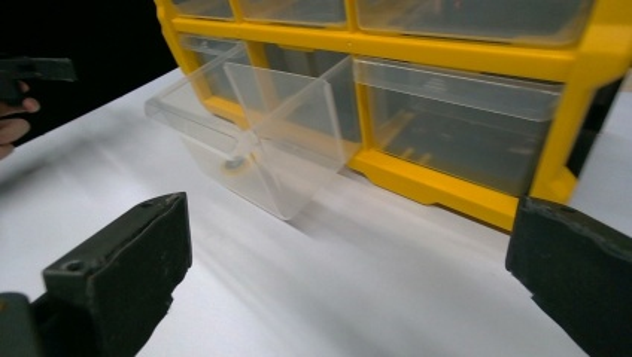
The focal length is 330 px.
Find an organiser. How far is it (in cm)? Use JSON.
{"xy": [516, 21], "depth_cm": 14.3}
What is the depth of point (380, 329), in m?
0.184
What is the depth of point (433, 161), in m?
0.230
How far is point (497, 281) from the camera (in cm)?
18.9
